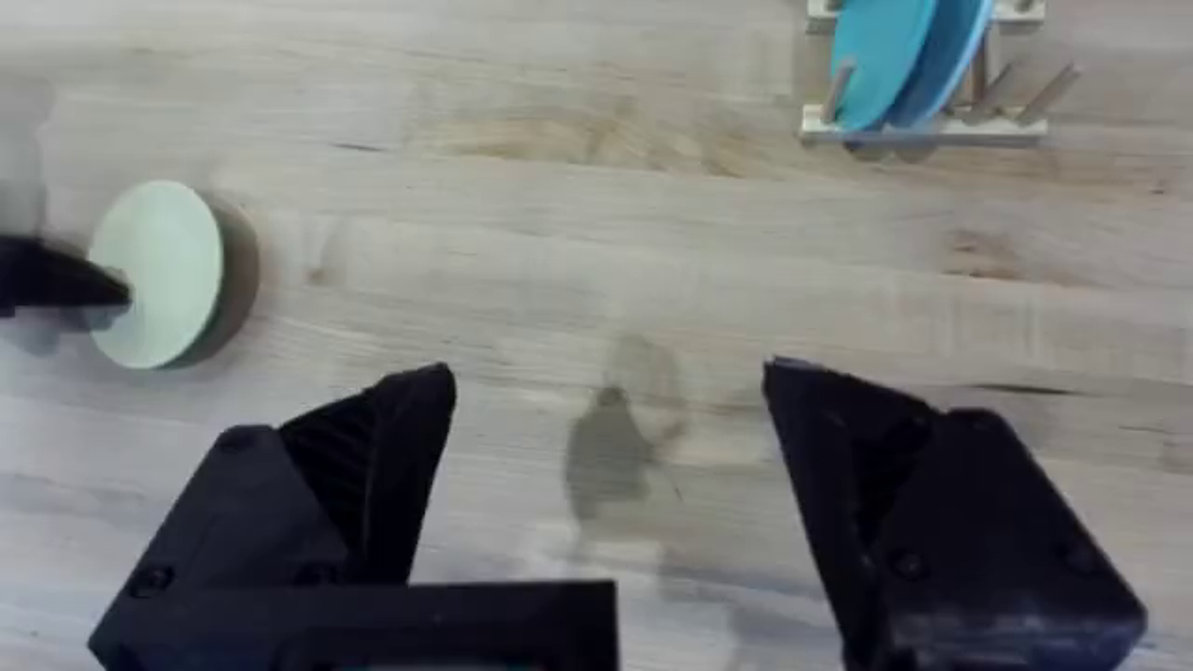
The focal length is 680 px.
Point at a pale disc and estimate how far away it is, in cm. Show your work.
Pixel: (155, 243)
Endpoints: (152, 183), (161, 366)
Apparent span = √((161 - 152)² + (366 - 183)²) = 183 px
Actual span ≈ 11.5 cm
Distance = focal length · actual span / apparent span = 680 · 11.5 / 183 = 42.7 cm
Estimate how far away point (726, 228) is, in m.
0.391
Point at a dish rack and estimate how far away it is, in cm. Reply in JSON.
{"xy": [983, 122], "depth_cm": 36.6}
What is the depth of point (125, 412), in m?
0.420
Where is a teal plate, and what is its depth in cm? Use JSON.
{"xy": [884, 27], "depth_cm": 32.3}
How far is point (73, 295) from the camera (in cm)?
38.4
